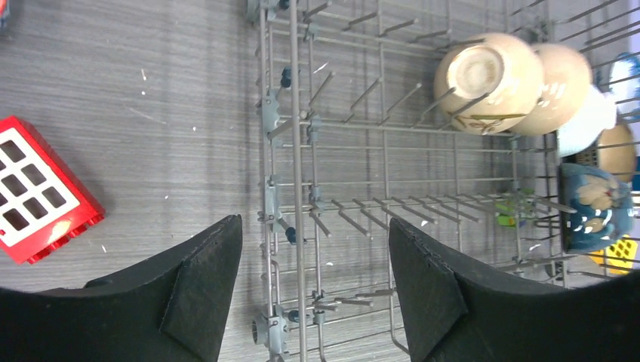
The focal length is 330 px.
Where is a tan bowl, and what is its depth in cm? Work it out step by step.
Position in the image: (494, 67)
Edges: (460, 46), (519, 121)
Size in the image = sqrt((519 - 460)^2 + (121 - 46)^2) = 95 px
Physical size ≈ 10.5 cm
Distance = focal length * physical size / size in the image = 330 * 10.5 / 95 = 36.5 cm
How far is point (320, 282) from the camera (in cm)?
37.4
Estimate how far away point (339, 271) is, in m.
0.388
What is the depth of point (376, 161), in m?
0.412
